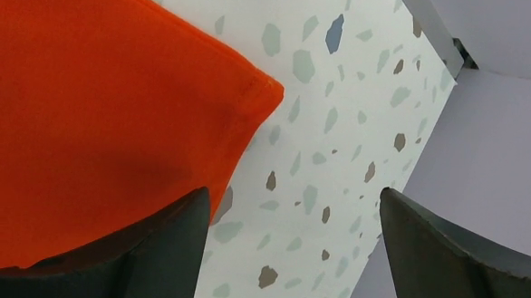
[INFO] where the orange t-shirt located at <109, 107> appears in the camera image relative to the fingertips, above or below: Above.
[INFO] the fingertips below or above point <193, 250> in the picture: Above.
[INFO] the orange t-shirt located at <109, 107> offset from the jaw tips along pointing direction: 0.6 in.
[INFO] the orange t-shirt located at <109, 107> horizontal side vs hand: Left.
